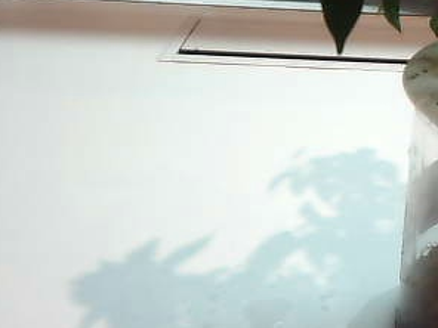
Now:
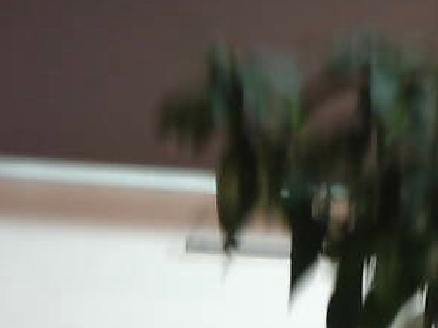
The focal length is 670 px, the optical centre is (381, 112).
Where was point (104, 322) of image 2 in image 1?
[94, 119]
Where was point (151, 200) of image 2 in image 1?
[139, 13]
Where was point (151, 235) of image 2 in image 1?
[141, 43]
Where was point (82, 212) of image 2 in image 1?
[65, 24]
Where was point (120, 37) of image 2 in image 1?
out of view
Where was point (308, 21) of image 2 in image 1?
out of view
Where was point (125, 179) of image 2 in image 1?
out of view
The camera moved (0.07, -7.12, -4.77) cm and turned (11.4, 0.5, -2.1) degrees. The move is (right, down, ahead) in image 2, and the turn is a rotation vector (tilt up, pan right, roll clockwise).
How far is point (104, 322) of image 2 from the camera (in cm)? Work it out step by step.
Match in image 1: (94, 119)
Lens distortion: small
Without the rotation = (94, 119) rotated by (-11.4, -0.5, 2.1) degrees = (78, 244)
Shift in y = 244 - 322 = -78 px
Pixels from centre = 244 - 112 = 132 px
Depth = (focal length * move down - pixels from centre * move ahead) / shift = (670 * (-7.12) - 132 * (-4.77)) / (-78) = (-4770.4 - (-629.64)) / (-78) = -4140.76 / (-78) = 53.1 cm
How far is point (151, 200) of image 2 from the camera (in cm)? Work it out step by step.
Match in image 1: (139, 13)
Lens distortion: small
Without the rotation = (139, 13) rotated by (-11.4, -0.5, 2.1) degrees = (136, 138)
Shift in y = 138 - 200 = -62 px
Pixels from centre = 138 - 112 = 26 px
Depth = (focal length * move down - pixels from centre * move ahead) / shift = (670 * (-7.12) - 26 * (-4.77)) / (-62) = (-4770.4 - (-124.02)) / (-62) = -4646.38 / (-62) = 74.9 cm
